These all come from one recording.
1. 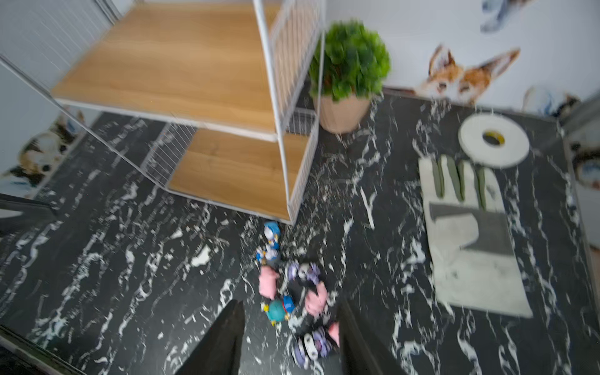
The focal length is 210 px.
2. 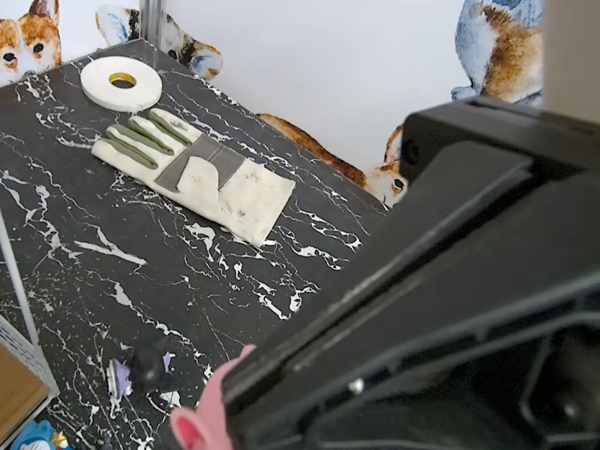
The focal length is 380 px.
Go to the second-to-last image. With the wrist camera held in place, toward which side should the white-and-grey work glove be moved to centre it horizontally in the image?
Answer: left
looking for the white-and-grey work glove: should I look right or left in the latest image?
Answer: left
